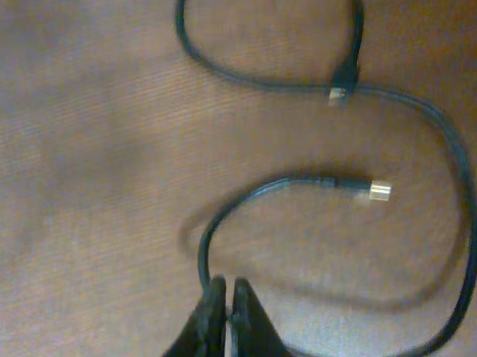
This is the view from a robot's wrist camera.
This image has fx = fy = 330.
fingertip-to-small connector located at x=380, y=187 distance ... 16 cm.
